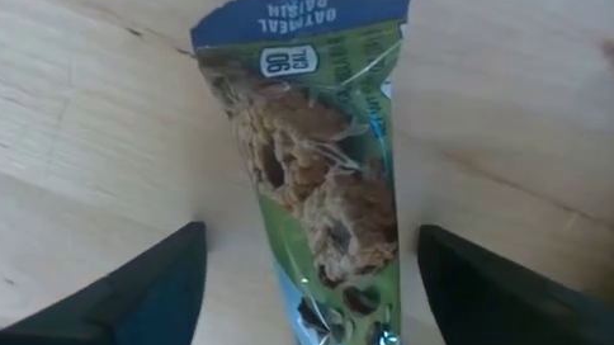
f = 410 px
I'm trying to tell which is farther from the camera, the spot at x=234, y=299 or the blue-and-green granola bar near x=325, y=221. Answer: The spot at x=234, y=299
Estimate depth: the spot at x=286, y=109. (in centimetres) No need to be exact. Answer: Roughly 7 cm
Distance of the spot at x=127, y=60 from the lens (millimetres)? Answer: Roughly 84 mm
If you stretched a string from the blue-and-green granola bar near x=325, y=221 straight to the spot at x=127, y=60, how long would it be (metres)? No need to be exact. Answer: Roughly 0.05 m
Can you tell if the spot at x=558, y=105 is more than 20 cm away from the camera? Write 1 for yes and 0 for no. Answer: 0
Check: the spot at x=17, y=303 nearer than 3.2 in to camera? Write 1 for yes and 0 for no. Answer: 0
